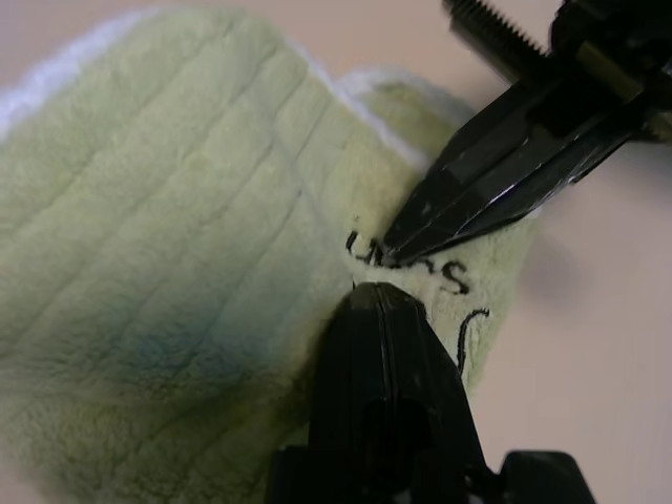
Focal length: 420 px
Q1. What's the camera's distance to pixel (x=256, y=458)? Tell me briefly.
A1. The camera is separated from pixel (x=256, y=458) by 0.093 m.

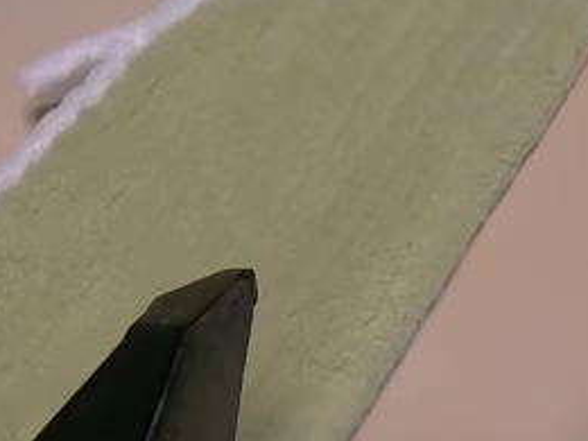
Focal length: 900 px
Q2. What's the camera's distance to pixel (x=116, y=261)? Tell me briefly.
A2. The camera is separated from pixel (x=116, y=261) by 0.214 m.

